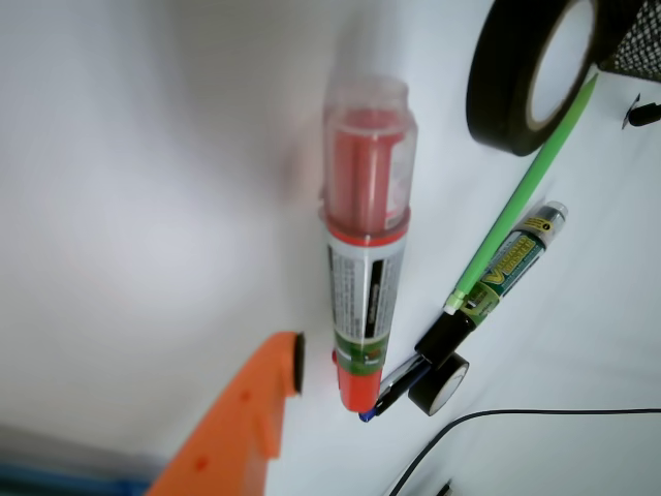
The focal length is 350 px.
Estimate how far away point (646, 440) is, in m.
0.517
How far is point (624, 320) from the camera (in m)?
0.496
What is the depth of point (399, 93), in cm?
9.7
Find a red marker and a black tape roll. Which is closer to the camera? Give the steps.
Red marker: at (370, 131), depth: about 7.2 cm
Black tape roll: at (430, 393), depth: about 23.4 cm
Comparison: 7.2 < 23.4
Closer: red marker
